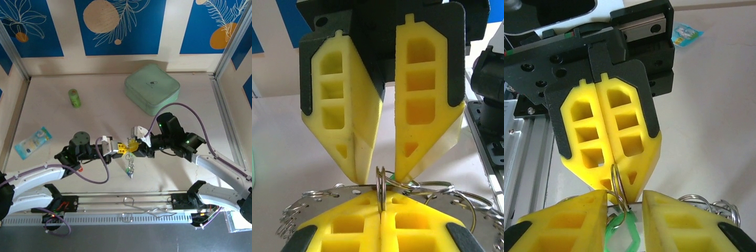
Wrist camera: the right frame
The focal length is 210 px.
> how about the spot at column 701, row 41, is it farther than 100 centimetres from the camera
no
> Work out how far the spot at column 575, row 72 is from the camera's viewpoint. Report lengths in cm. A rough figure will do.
Around 11 centimetres.
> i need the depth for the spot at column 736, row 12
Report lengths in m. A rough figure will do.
I'd say 0.59 metres.
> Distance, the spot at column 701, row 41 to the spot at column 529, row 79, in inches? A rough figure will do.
About 19 inches apart.
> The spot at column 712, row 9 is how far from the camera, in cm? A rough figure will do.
60 centimetres or so.
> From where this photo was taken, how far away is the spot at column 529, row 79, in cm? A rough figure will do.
The camera is 12 centimetres from the spot at column 529, row 79.
